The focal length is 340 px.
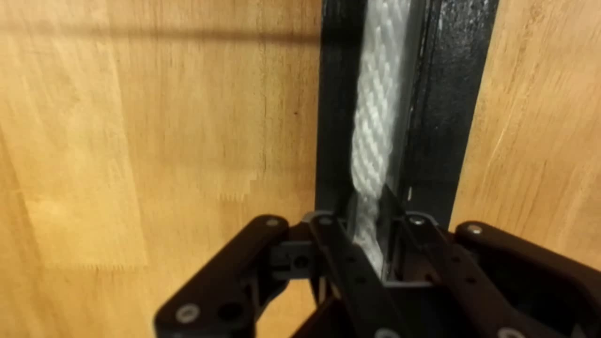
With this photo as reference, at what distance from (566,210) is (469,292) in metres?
0.211

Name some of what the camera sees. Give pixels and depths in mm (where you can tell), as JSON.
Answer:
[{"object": "black strip", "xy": [443, 107], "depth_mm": 148}, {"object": "white string", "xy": [375, 94]}]

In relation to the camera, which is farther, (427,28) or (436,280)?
(427,28)

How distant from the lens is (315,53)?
0.642ft

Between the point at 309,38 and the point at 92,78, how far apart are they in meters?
0.128

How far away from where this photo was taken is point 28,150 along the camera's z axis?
0.220 m

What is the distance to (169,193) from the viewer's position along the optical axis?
0.233m

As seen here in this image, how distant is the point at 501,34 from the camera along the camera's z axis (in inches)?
7.57

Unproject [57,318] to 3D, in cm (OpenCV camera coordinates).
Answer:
(-19.8, 12.0, 27.9)

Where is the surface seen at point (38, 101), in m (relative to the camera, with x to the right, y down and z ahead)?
(-0.158, -0.041, 0.207)

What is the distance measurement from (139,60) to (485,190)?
0.233 metres

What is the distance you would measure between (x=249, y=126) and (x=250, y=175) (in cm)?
3.4

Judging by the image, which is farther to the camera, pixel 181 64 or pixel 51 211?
pixel 51 211

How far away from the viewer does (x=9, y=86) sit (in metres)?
0.204

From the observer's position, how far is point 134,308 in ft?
0.900

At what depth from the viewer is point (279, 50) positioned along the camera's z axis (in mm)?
195

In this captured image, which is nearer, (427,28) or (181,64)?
(427,28)

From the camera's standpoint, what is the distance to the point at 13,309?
0.904 ft
